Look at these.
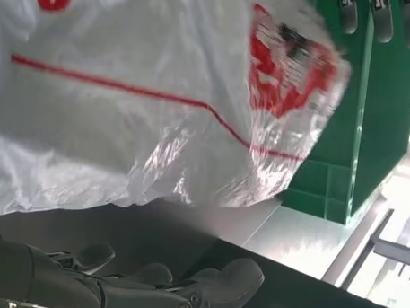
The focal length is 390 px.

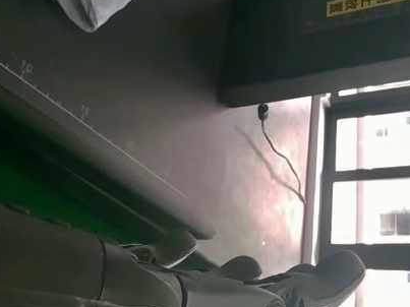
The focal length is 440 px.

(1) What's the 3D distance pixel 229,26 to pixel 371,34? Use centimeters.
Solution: 17.2cm
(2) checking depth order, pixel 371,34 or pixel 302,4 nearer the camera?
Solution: pixel 371,34
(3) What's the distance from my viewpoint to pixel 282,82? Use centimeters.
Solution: 43.1cm
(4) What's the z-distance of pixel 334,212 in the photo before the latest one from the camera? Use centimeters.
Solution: 49.9cm
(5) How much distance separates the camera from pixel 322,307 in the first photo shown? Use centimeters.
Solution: 31.3cm
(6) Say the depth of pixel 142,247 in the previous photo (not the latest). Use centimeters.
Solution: 32.0cm
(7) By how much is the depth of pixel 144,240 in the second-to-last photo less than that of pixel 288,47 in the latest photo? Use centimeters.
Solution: 12.0cm
